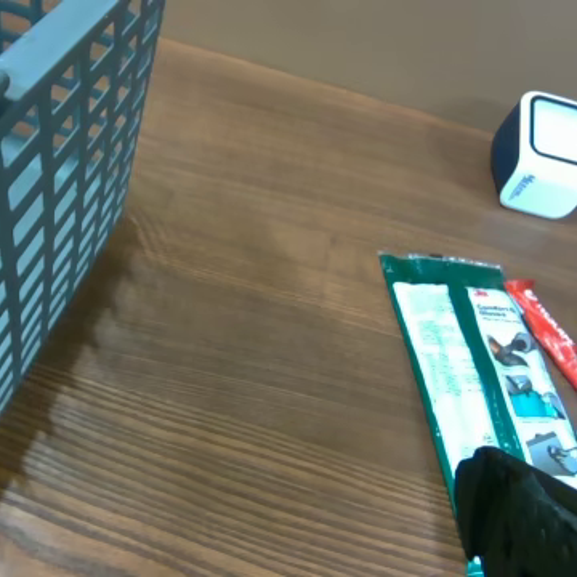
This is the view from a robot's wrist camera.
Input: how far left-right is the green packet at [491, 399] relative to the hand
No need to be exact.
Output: Right 22 cm.
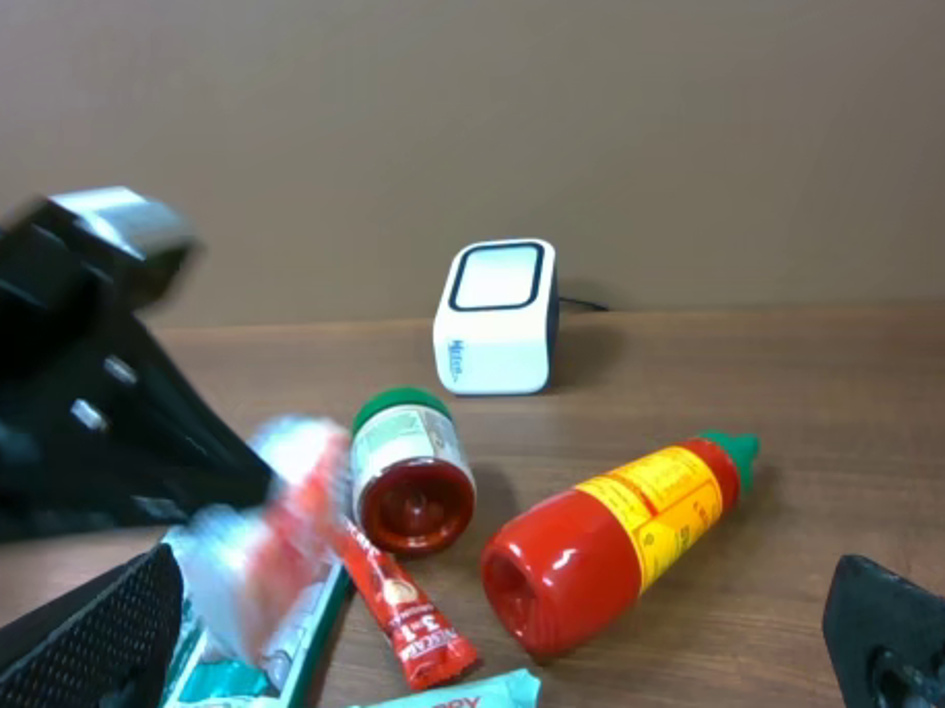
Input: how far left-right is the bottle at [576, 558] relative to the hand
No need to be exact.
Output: Right 3 cm.
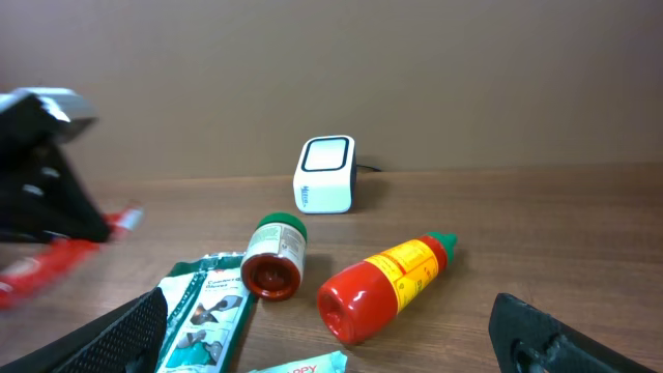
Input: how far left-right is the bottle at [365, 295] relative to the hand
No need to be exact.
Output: Right 3 cm.
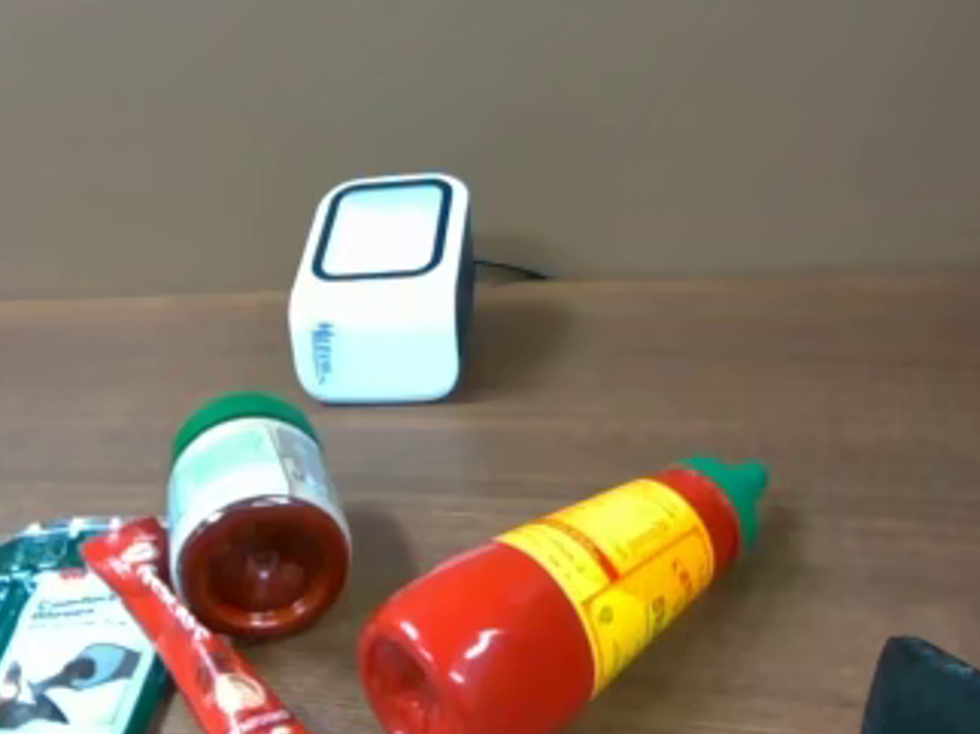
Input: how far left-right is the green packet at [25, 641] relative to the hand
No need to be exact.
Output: Left 14 cm.
